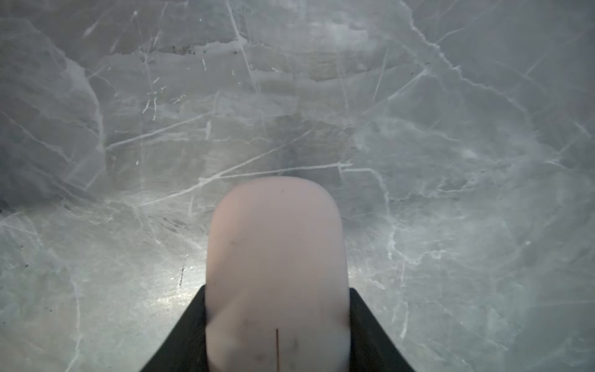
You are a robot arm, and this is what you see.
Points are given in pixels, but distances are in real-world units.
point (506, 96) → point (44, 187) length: 0.306 metres
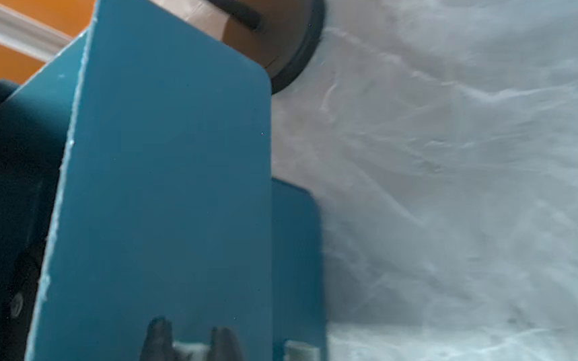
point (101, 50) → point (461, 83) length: 0.230 metres
